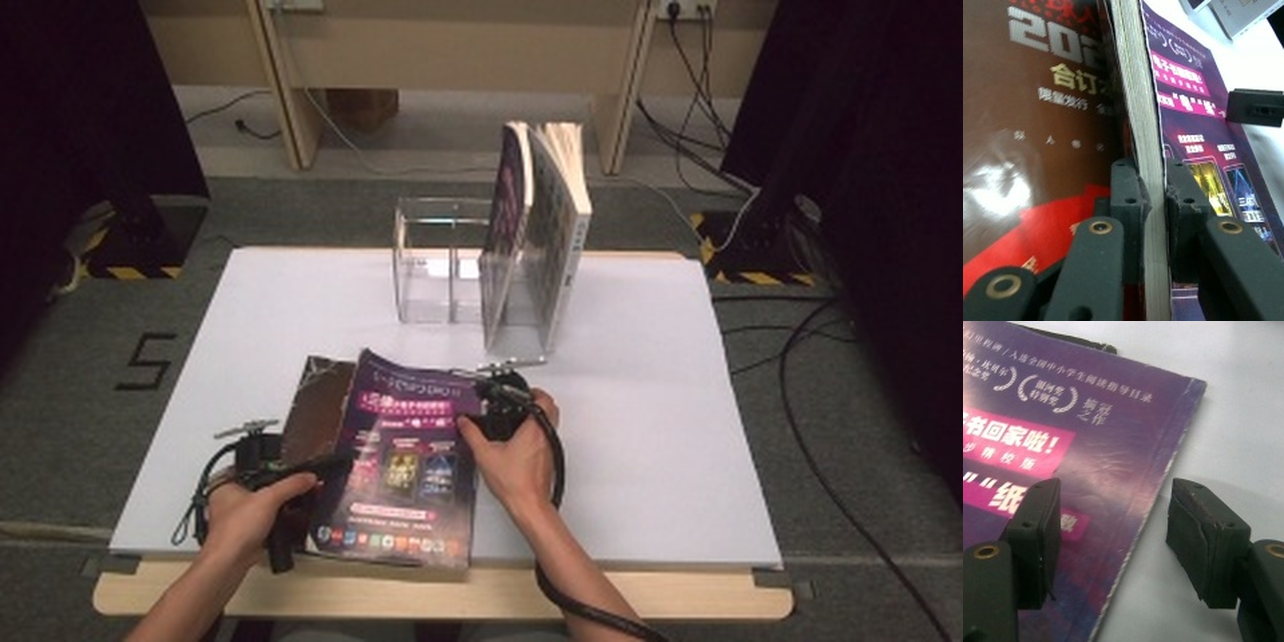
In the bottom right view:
> Camera-to-purple cover @ x=972, y=455 range? (Unit: mm) A rough figure will do.
118 mm
> Tell me the distance from the camera to point x=1158, y=585. (Unit: mm) A rough figure will do.
104 mm
> Distance of point x=1026, y=457 from the lens? (Unit: mm) A rough figure will do.
117 mm
> Is point x=1005, y=483 at less than 250 mm from the camera? (Y/N)
Y
> What's the z-distance of point x=1158, y=627 from the camera? (Unit: mm) A rough figure will do.
99 mm
> Is point x=1164, y=598 more distant from the camera than 190 mm? (Y/N)
N
> What depth does the camera see point x=1240, y=505 at? (Unit: mm) A rough figure will do.
111 mm
